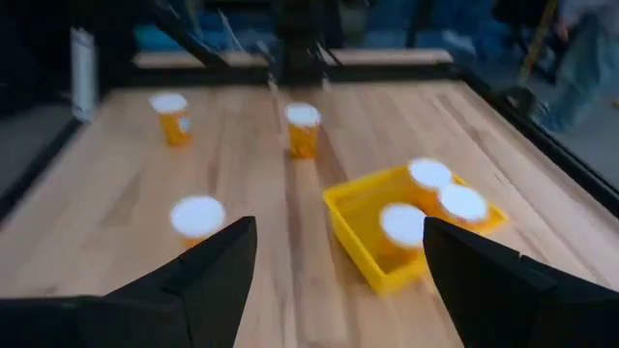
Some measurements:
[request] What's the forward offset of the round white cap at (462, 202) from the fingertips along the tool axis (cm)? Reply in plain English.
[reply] For the fingertips to be even with the round white cap at (462, 202), the arm must advance 17.5cm.
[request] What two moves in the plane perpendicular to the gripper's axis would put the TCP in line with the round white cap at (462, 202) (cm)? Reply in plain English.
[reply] To line the gripper up with the round white cap at (462, 202) in its own frame, it should move 13.0cm right and 7.4cm down.
